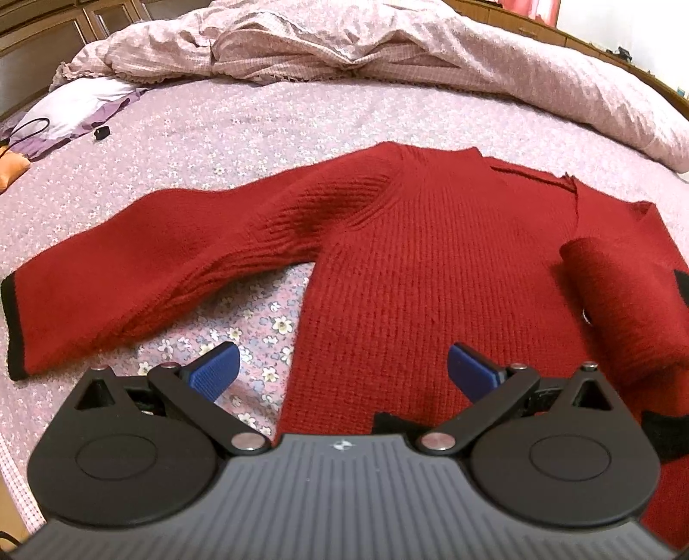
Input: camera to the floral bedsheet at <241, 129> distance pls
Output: approximately 39.3 centimetres
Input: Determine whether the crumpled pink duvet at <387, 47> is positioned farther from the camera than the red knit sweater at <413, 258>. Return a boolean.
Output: true
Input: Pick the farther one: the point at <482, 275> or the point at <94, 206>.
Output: the point at <94, 206>
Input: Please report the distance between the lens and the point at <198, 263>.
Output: approximately 17.1 centimetres
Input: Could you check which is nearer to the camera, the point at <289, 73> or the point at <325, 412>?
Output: the point at <325, 412>
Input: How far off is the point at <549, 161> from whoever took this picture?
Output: approximately 39.3 centimetres
